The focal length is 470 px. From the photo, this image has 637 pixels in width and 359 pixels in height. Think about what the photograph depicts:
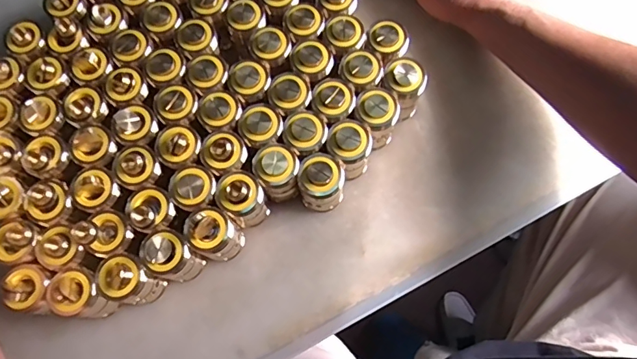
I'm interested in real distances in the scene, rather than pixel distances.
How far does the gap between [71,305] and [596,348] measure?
52.8cm

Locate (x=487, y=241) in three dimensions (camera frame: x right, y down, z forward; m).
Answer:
(0.158, 0.058, 0.435)

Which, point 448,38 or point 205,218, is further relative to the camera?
point 448,38

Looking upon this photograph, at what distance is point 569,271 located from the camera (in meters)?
0.567

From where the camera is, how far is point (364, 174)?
0.457m

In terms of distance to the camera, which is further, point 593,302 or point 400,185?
point 593,302

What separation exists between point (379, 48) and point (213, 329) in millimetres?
294

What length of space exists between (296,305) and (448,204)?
0.563 ft

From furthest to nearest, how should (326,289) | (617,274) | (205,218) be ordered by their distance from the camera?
1. (617,274)
2. (326,289)
3. (205,218)

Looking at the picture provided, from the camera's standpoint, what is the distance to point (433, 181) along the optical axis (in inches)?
17.75

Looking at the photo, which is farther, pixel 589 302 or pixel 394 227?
pixel 589 302

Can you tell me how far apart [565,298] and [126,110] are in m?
0.534

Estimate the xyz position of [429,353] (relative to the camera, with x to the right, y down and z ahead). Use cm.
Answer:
(16.4, 25.7, 68.9)

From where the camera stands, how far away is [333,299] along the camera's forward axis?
0.425 metres

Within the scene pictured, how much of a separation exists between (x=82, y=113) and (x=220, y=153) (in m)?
0.129

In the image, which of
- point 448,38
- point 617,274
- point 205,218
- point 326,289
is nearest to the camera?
point 205,218

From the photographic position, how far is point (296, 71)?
16.65 inches

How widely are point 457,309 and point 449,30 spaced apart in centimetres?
63.9

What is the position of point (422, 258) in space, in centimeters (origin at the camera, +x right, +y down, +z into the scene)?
(9.6, 7.3, 43.2)

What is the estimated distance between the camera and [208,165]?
1.314ft

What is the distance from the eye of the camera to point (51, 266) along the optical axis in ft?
1.262

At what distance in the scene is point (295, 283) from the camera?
42.9 centimetres

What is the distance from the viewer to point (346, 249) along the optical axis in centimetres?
43.4
